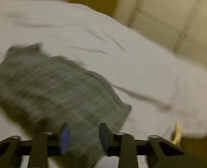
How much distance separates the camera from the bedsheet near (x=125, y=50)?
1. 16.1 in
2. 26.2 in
2.
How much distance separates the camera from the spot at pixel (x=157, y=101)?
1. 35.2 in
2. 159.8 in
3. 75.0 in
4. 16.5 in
4.
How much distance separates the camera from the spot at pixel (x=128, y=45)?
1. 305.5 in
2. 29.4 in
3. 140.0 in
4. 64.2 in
2.
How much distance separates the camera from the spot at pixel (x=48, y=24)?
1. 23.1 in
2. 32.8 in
1.
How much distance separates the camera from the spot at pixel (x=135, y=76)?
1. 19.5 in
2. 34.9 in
1.
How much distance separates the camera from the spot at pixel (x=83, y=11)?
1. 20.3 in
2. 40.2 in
2.
